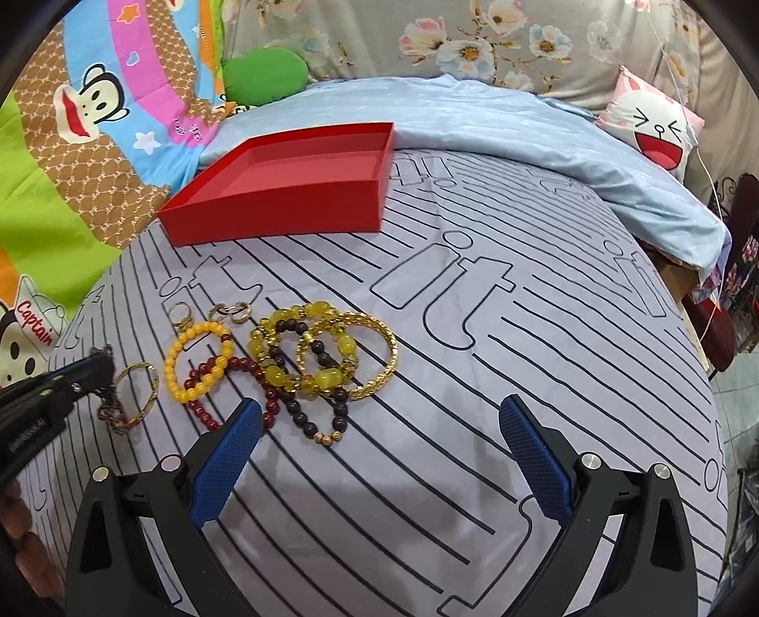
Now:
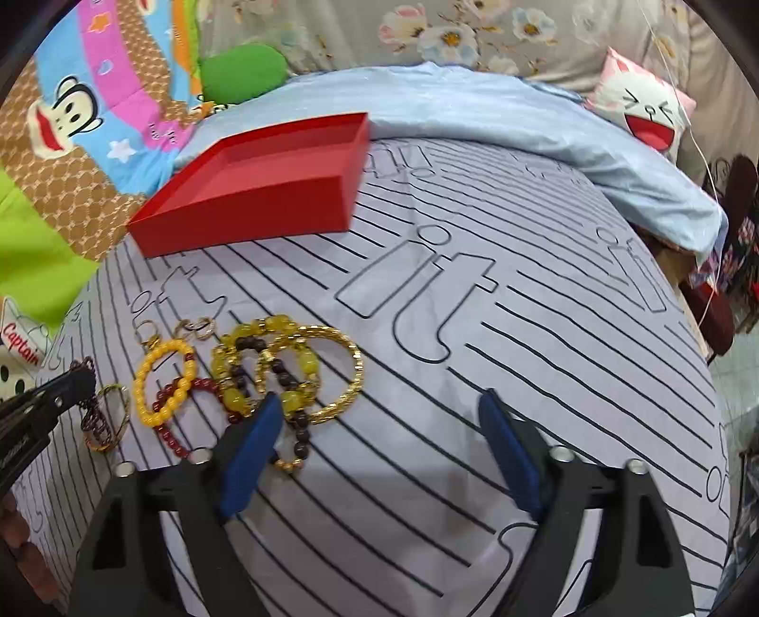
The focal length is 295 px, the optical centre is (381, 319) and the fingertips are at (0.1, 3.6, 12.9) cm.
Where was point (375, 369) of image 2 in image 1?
[408, 353]
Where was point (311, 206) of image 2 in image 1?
[343, 207]
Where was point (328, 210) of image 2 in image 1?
[360, 212]
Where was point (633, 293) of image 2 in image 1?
[635, 299]
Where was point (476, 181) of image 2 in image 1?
[495, 193]
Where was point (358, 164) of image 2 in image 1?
[386, 171]
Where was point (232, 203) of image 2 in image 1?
[263, 200]
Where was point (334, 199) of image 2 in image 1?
[366, 202]
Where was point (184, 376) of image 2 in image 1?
[221, 354]
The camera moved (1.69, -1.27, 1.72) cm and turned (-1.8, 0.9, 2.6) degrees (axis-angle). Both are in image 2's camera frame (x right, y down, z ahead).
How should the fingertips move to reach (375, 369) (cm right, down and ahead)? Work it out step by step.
Same point in image 1: (408, 353)
Lens distortion: small
With the camera's turn undone = (408, 353) rotated by (1.8, -0.9, -2.6) degrees = (405, 342)
Parallax in x = 405 - 375 = 30 px
Pixels from centre = 405 - 381 = 24 px
Depth = (focal length * move right - pixels from centre * move ahead) / parallax = (295 * 1.69 - 24 * 1.72) / 30 = (498.55 - 41.28) / 30 = 457.27 / 30 = 15.2 cm
Right of the camera = (x - centre x) * depth / focal length = (375 - 381) * 15.2 / 295 = -0.3 cm
Down from the camera = (y - centre y) * depth / focal length = (369 - 319) * 15.2 / 295 = 2.6 cm
Offset = (right, down, depth) - fingertips = (-0.3, 2.6, 15.2) - (0.1, 3.6, 12.9) = (-0.4, -1.0, 2.3) cm
Would closing now pinch that exact spot? no
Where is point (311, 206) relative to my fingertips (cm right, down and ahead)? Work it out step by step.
Same point in image 1: (343, 207)
Lens distortion: too large to triangulate
Depth by eye ~ 20.8 cm
Right of the camera ~ -5.2 cm
Down from the camera ~ -8.6 cm
Offset = (right, down, depth) - fingertips = (-5.2, -8.6, 20.8) - (0.1, 3.6, 12.9) = (-5.3, -12.2, 7.9) cm
Would closing now pinch that exact spot? no
